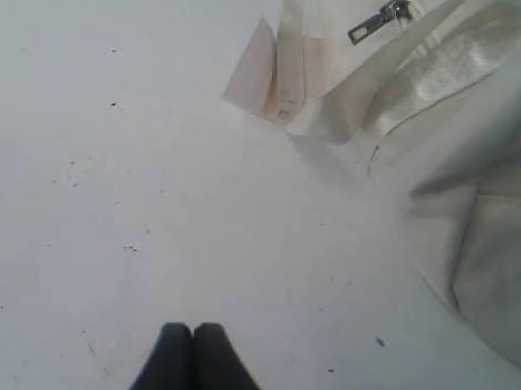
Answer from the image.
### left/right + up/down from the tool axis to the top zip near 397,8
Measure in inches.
4.8 right; 2.9 up

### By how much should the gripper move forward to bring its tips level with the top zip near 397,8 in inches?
9.5

